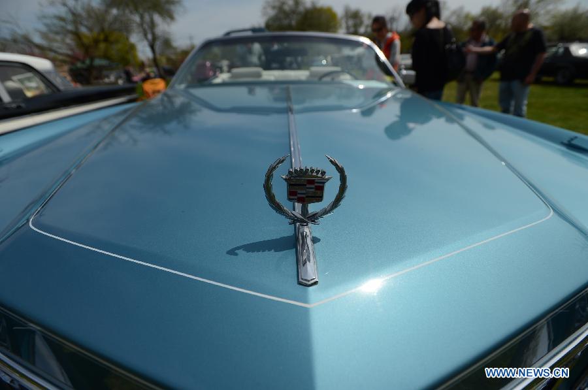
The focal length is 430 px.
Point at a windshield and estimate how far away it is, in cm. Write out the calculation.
Location: (283, 62)
Opposite edges: (183, 68), (379, 60)
Apparent size = √((379 - 183)² + (68 - 60)²) = 196 px
Actual size ≈ 136.2 cm
Distance = focal length · actual size / apparent size = 430 · 136.2 / 196 = 298.8 cm
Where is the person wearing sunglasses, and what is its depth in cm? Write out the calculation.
Location: (387, 40)
Opposite edges: (375, 16), (397, 69)
Apparent size = √((397 - 375)² + (69 - 16)²) = 57 px
Actual size ≈ 63.8 cm
Distance = focal length · actual size / apparent size = 430 · 63.8 / 57 = 481.3 cm
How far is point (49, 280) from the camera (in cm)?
121.8
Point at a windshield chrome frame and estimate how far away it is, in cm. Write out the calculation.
Location: (291, 33)
Opposite edges: (183, 61), (379, 49)
Apparent size = √((379 - 183)² + (61 - 49)²) = 196 px
Actual size ≈ 137.3 cm
Distance = focal length · actual size / apparent size = 430 · 137.3 / 196 = 301.2 cm
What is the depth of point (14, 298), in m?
1.204
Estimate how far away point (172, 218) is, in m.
1.344
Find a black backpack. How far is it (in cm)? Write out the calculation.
Location: (452, 54)
Opposite edges: (447, 25), (457, 78)
Apparent size = √((457 - 447)² + (78 - 25)²) = 54 px
Actual size ≈ 45.3 cm
Distance = focal length · actual size / apparent size = 430 · 45.3 / 54 = 360.7 cm
